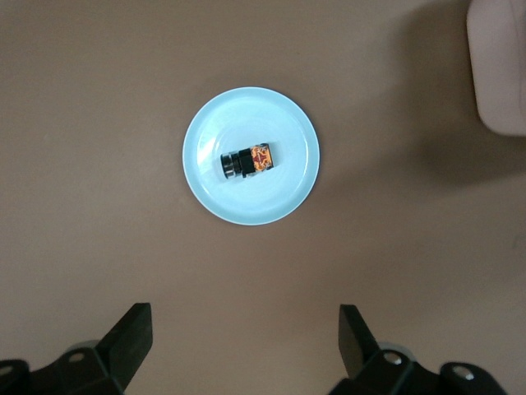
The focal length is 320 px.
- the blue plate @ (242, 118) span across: 187 millimeters
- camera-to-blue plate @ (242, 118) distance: 435 millimeters
